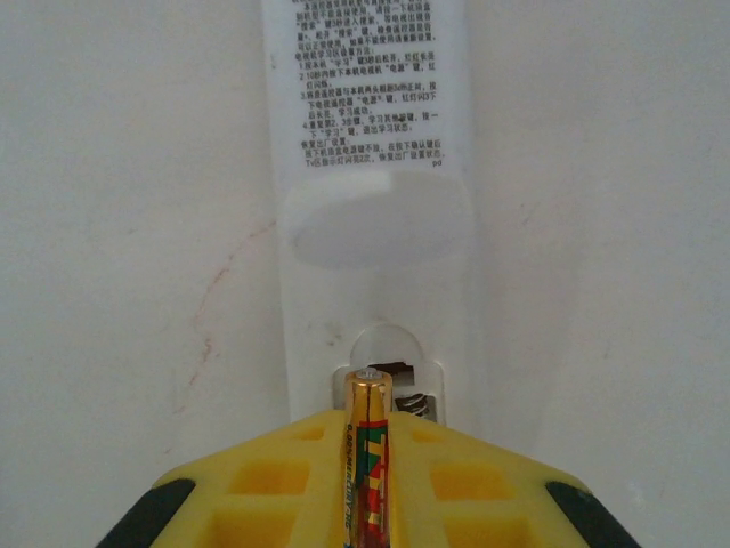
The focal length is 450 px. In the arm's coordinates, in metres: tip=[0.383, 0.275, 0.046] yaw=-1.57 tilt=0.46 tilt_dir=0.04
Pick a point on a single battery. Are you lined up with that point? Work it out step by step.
Single battery: pixel (367, 451)
Going straight down, the gripper lands at: (369, 434)
Gap right in the picture ≈ 0.000 m
Gap up in the picture ≈ -0.001 m
Picture right, in the arm's axes = (cos(yaw), sin(yaw)) = (cos(-1.57), sin(-1.57)) = (0.001, -1.000)
Picture up, in the arm's axes = (-sin(yaw), cos(yaw)) = (1.000, 0.001)
Move = gap right × picture right + gap up × picture up = 0.000 × (0.001, -1.000) + (-0.001) × (1.000, 0.001) = (-0.001, 0.000) m
Goal = tip + move = (0.383, 0.275) + (-0.001, 0.000) = (0.382, 0.275) m
Distance to move = √((-0.001)² + 0.000²) = 0.001 m
Lined up (within 0.02 m)? 0.001 < 0.02, so yes
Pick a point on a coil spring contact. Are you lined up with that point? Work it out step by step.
Coil spring contact: pixel (416, 402)
Going straight down, the gripper lands at: (369, 434)
Gap right in the picture ≈ 0.011 m
Gap up in the picture ≈ 0.005 m
Picture right, in the arm's axes = (cos(yaw), sin(yaw)) = (cos(-1.57), sin(-1.57)) = (0.001, -1.000)
Picture up, in the arm's axes = (-sin(yaw), cos(yaw)) = (1.000, 0.001)
Move = gap right × picture right + gap up × picture up = 0.011 × (0.001, -1.000) + 0.005 × (1.000, 0.001) = (0.005, -0.011) m
Goal = tip + move = (0.383, 0.275) + (0.005, -0.011) = (0.388, 0.264) m
Distance to move = √(0.005² + (-0.011)²) = 0.012 m
Lined up (within 0.02 m)? 0.012 < 0.02, so yes
